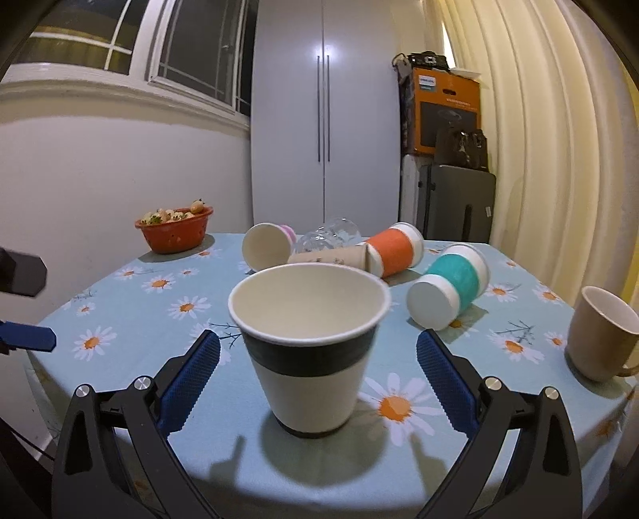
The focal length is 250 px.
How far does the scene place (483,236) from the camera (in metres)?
1.05

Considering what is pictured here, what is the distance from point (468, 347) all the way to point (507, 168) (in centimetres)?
114.8

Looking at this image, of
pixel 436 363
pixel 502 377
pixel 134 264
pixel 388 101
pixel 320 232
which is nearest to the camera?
pixel 436 363

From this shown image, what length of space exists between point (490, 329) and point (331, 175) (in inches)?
58.51

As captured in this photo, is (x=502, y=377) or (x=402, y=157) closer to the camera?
(x=502, y=377)

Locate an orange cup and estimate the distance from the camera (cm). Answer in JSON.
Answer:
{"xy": [393, 254], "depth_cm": 31.2}

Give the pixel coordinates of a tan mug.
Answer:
[600,335]

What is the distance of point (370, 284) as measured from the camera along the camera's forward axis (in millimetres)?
126

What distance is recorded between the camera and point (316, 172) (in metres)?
1.54

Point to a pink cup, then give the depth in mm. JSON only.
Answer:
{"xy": [266, 250], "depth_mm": 344}

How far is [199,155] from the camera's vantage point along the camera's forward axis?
101.1cm

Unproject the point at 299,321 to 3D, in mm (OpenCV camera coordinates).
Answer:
(-10, 33, 141)

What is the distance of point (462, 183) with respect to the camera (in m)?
0.98

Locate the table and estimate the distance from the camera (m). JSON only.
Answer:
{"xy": [132, 304], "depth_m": 0.261}

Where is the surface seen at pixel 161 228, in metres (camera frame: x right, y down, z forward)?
(-0.292, -0.070, 0.394)

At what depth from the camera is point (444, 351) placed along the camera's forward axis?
0.09m

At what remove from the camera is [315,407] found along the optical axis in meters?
0.10

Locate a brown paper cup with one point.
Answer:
(331, 260)

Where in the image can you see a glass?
(327, 238)

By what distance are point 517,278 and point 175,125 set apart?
1.21 metres

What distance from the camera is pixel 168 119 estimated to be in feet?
2.38

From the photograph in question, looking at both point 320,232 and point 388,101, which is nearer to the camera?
point 320,232

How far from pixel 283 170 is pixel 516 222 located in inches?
56.04
